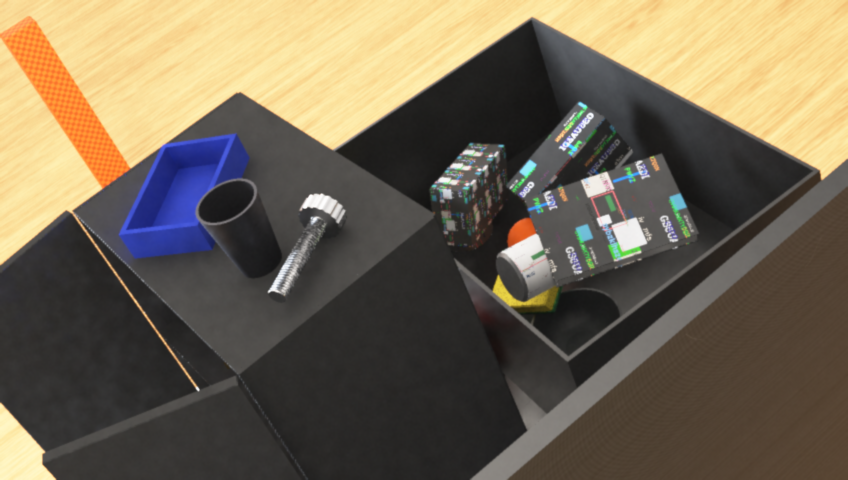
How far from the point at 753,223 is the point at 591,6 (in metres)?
2.47

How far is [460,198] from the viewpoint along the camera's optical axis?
1.70m

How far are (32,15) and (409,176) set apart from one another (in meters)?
3.69

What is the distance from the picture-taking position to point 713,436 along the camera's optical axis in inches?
36.92

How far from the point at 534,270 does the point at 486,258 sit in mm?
288

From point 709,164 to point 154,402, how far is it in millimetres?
842

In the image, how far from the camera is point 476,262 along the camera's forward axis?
5.971 ft

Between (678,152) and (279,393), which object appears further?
(678,152)

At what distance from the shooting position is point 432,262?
123.7cm

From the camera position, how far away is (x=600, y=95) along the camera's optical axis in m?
1.81

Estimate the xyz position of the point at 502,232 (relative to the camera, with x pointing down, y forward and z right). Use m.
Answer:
(-0.012, 1.850, 0.124)

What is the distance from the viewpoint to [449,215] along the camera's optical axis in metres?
1.72

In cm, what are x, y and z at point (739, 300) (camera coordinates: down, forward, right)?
(4.5, 87.5, 23.6)

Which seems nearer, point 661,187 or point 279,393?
point 279,393

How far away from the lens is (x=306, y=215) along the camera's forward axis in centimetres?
122.5

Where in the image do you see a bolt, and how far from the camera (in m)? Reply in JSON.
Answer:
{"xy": [316, 226], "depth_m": 1.212}

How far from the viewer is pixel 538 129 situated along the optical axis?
1.97 meters

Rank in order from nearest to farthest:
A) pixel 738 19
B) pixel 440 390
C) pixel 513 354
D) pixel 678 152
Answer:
pixel 440 390 → pixel 513 354 → pixel 678 152 → pixel 738 19

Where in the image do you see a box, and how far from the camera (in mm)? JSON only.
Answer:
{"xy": [571, 154], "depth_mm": 1674}
